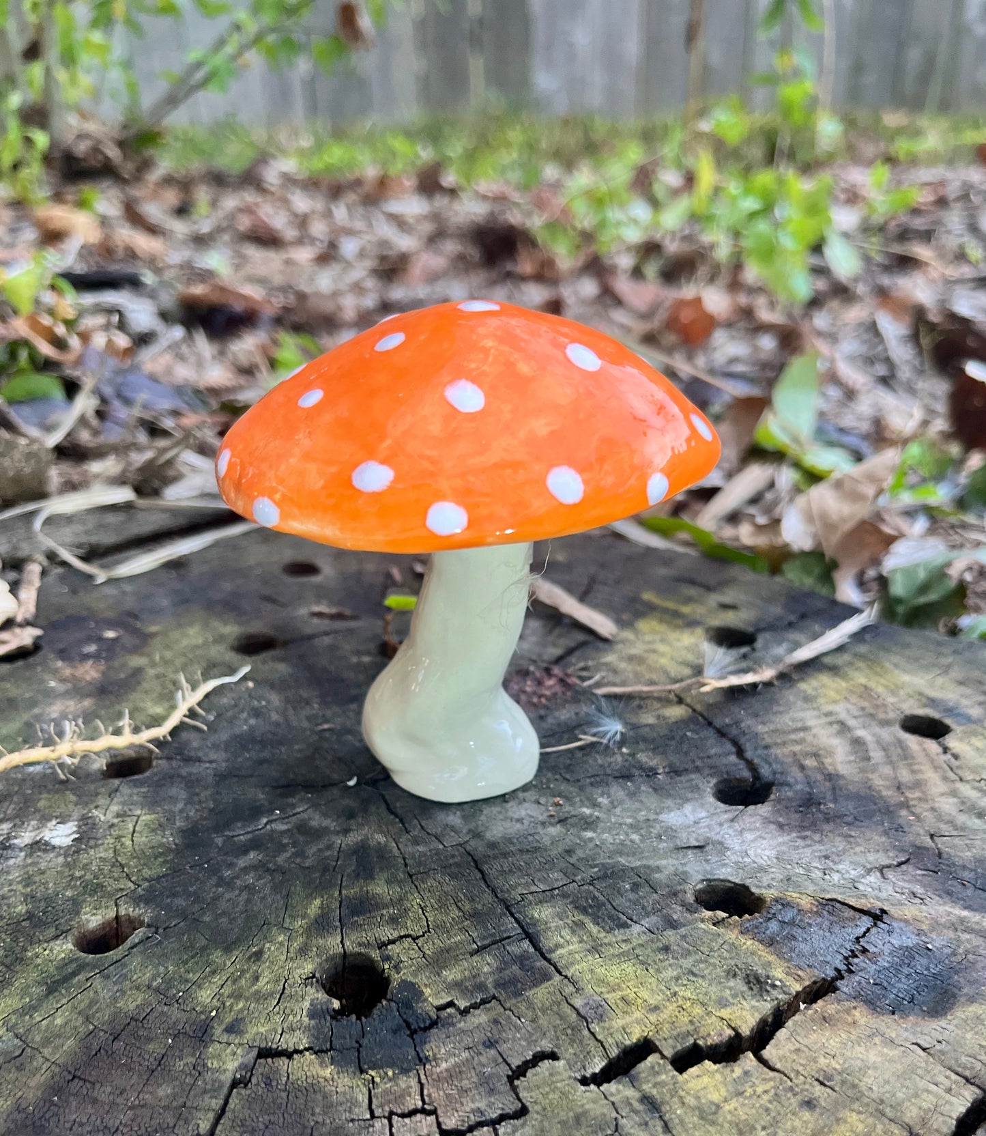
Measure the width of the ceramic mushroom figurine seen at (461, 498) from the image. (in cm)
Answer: 9.0 cm
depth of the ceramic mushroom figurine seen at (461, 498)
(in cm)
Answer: 24.4 cm
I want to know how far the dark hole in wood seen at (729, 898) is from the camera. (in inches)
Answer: 9.8 in
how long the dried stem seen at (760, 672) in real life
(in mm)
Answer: 65 mm
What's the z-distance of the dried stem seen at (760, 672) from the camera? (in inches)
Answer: 12.0 in
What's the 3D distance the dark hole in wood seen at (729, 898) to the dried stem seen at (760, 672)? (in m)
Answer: 0.068 m
